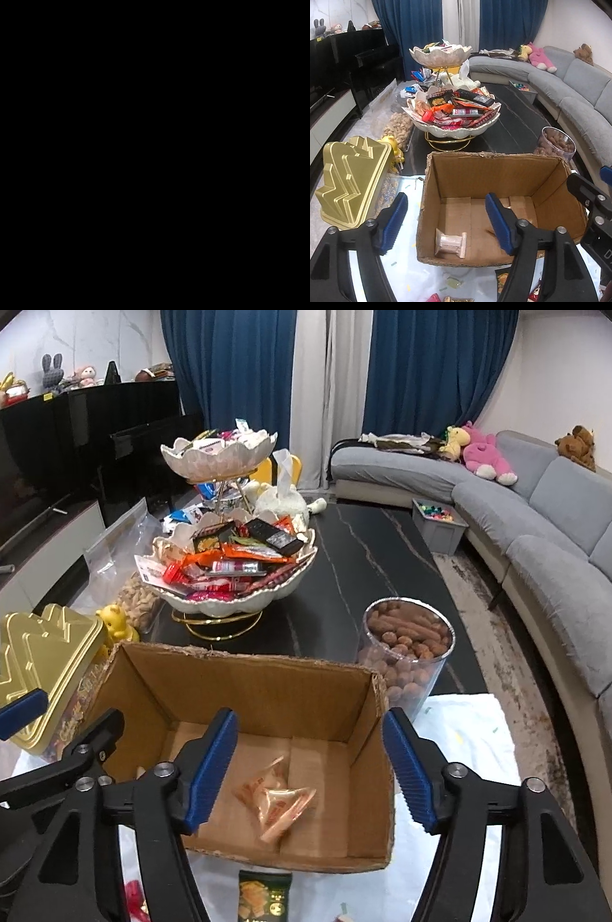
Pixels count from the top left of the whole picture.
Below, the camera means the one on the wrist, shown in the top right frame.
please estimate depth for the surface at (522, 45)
169.8 cm.
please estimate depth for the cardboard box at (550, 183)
23.7 cm.
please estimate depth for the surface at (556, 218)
20.0 cm.
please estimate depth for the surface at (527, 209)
28.0 cm.
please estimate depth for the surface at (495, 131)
49.4 cm.
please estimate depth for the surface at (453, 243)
21.1 cm.
